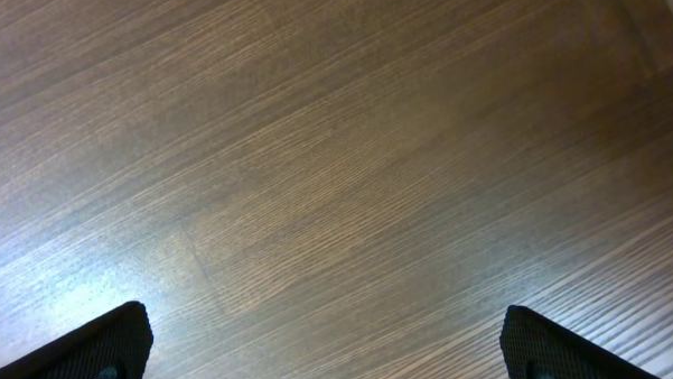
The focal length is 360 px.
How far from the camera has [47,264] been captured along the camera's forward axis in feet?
1.096

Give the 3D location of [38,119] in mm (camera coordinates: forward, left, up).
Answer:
(331, 280, 66)

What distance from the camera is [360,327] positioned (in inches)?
13.34

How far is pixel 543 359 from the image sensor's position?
3.10 inches

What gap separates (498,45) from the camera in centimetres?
33.6

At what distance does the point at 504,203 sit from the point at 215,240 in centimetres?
27.0

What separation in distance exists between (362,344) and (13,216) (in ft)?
1.148

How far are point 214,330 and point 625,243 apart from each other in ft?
1.284

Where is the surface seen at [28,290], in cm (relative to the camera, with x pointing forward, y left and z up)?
(33.4, 29.2, -9.6)

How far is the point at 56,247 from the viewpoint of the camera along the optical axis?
0.334 metres

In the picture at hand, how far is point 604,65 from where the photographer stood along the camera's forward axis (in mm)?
337

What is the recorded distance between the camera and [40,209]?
1.092 ft

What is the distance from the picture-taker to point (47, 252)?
334 mm

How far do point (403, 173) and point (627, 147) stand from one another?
0.684 ft

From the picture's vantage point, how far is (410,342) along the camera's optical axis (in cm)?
34.0

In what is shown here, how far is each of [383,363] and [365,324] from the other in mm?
41

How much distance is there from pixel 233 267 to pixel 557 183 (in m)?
0.310

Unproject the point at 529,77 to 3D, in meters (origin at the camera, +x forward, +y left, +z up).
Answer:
(0.337, -0.177, 0.103)
